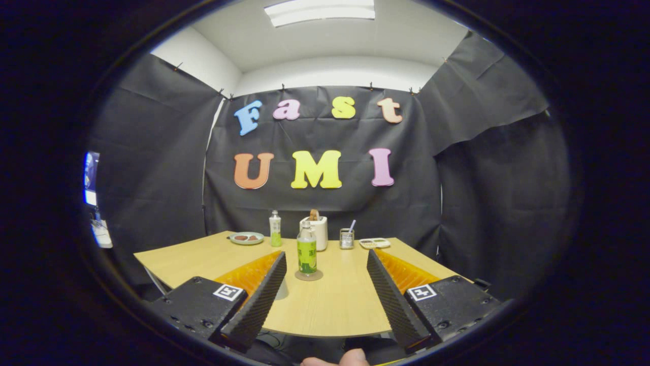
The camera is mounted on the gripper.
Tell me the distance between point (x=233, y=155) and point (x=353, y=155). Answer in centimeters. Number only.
94
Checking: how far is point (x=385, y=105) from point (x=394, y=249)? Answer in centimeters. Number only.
119
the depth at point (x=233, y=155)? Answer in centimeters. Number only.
114
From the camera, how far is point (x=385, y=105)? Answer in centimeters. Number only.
112
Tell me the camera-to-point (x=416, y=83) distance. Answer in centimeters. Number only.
118
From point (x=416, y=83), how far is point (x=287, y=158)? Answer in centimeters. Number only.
159
